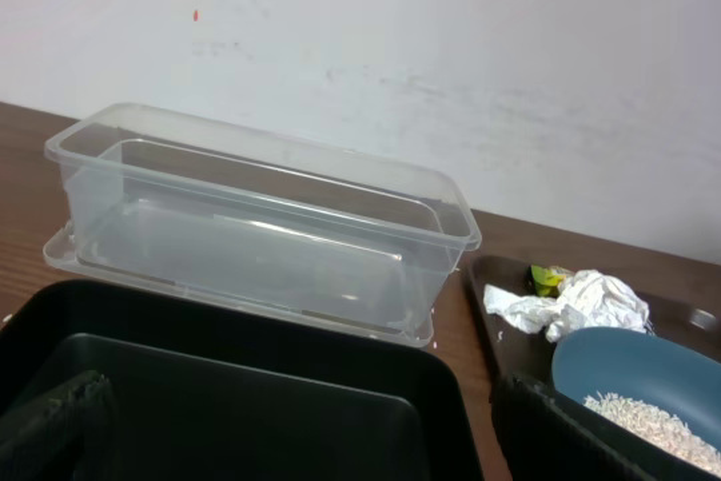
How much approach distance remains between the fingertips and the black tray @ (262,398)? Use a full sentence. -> The fingertips would come level with the black tray @ (262,398) after a forward move of 136 millimetres.
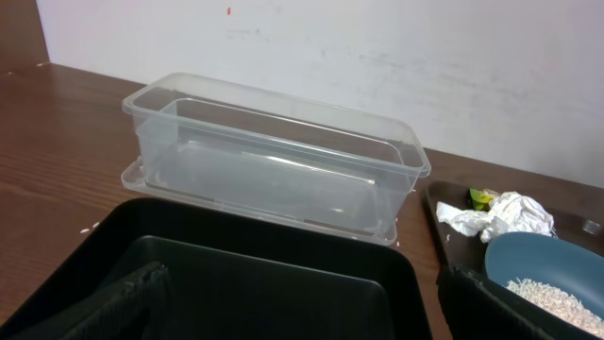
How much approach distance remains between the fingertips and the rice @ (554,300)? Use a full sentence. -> The fingertips would come level with the rice @ (554,300) after a forward move of 159 millimetres.
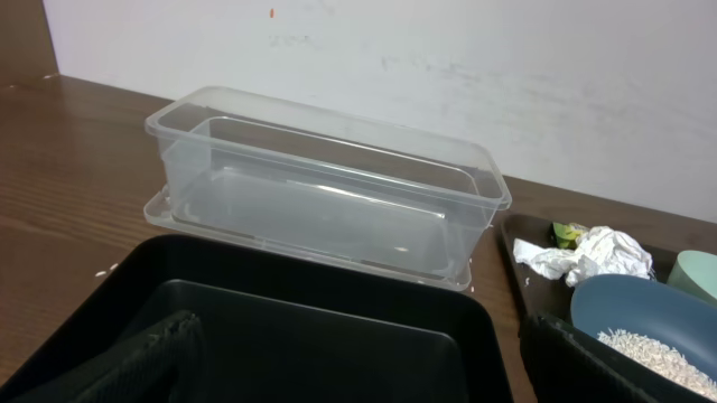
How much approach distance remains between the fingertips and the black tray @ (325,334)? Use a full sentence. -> The fingertips would come level with the black tray @ (325,334) after a forward move of 136 millimetres.
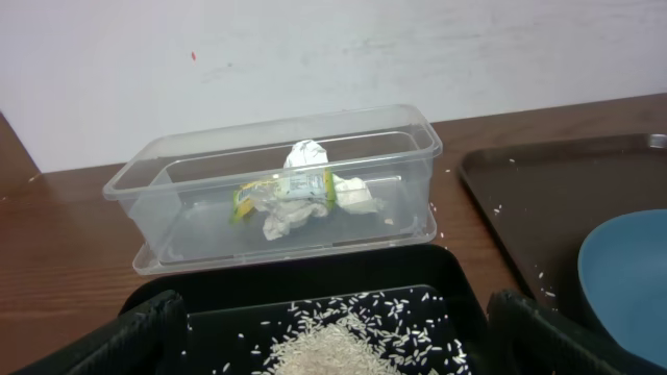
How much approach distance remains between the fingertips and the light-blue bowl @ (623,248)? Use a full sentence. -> The fingertips would come level with the light-blue bowl @ (623,248) after a forward move of 152 millimetres.
